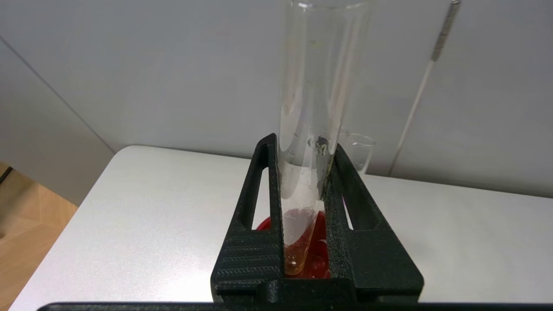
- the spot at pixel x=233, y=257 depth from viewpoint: 2.9 in.
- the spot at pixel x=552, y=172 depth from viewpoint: 11.0 in.
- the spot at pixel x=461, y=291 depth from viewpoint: 10.1 in.
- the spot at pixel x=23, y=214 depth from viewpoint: 53.6 in.
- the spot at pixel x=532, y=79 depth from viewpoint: 8.2 in.
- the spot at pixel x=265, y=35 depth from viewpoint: 9.0 in.
